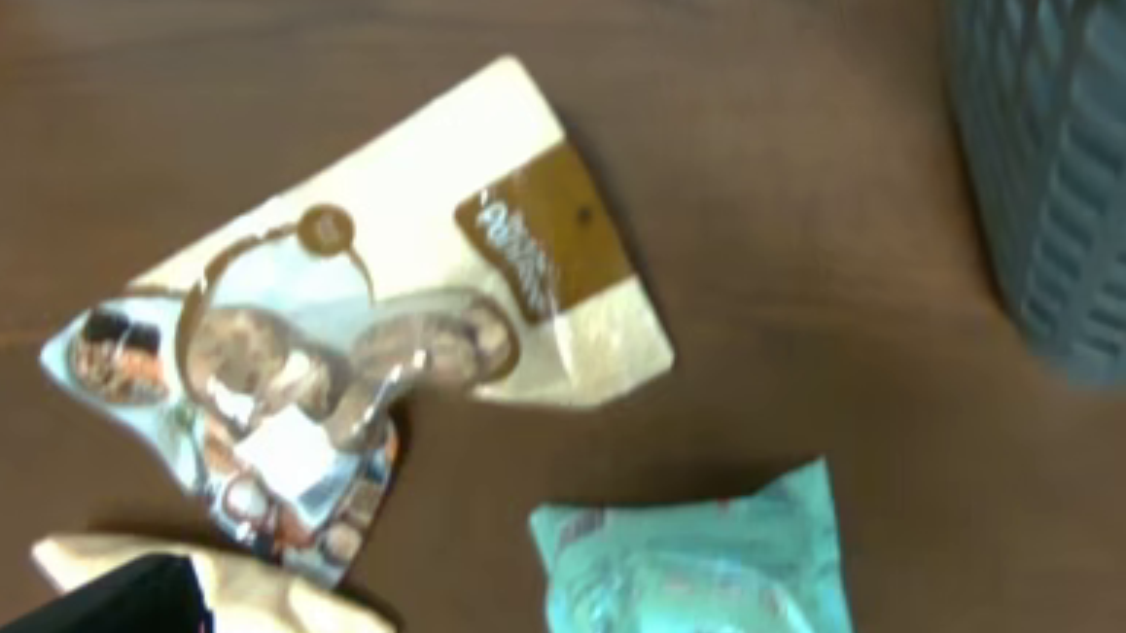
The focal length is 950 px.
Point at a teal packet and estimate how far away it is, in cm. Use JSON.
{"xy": [689, 579], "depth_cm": 35.0}
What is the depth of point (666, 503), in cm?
40.9
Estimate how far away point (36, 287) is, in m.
0.514
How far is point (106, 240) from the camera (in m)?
0.527
